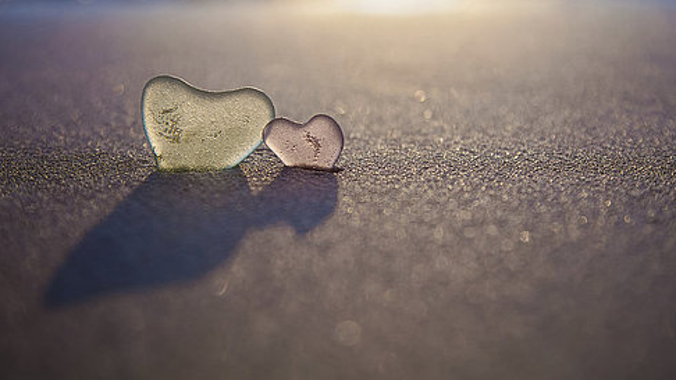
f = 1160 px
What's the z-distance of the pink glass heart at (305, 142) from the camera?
21.9 cm
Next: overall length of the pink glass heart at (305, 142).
1.5 cm
